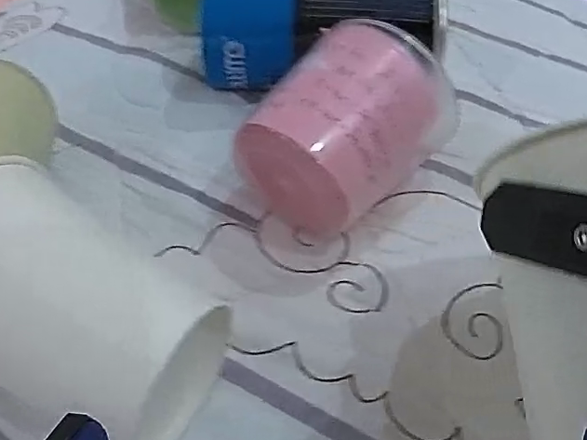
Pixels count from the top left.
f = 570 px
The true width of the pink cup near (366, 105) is 57 millimeters.
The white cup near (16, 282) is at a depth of 133 millimeters.
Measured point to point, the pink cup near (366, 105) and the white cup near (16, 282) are 128 millimeters apart.
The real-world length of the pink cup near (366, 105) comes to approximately 85 millimeters.
